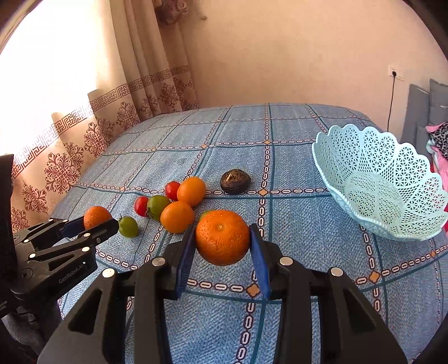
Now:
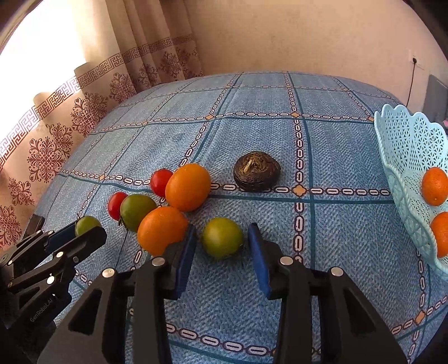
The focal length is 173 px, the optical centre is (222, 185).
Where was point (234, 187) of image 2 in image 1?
[221, 192]
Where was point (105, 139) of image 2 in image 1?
[119, 160]
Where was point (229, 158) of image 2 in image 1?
[218, 175]
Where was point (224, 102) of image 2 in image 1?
[215, 134]
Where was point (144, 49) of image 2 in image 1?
[147, 80]
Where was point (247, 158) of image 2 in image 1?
[228, 173]
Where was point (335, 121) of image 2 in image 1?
[298, 144]
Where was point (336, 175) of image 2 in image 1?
[291, 182]
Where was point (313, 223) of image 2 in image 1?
[271, 210]
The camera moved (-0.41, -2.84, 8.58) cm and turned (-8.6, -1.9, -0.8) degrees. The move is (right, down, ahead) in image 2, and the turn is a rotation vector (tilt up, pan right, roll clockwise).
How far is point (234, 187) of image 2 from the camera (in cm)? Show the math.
Same point in image 1: (221, 192)
Lens distortion: small
With the camera's turn undone = (221, 192) rotated by (8.6, 1.9, 0.8) degrees = (227, 166)
Shift in y = 166 - 187 = -21 px
Pixels from centre = 166 - 185 = -19 px
Depth = (focal length * move down - pixels from centre * move ahead) / shift = (173 * (-2.84) - (-19) * 8.58) / (-21) = (-491.32 - (-163.02)) / (-21) = -328.3 / (-21) = 15.6 cm
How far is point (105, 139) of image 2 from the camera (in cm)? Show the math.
Same point in image 1: (119, 160)
Lens distortion: too large to triangulate
Estimated depth: about 28.8 cm
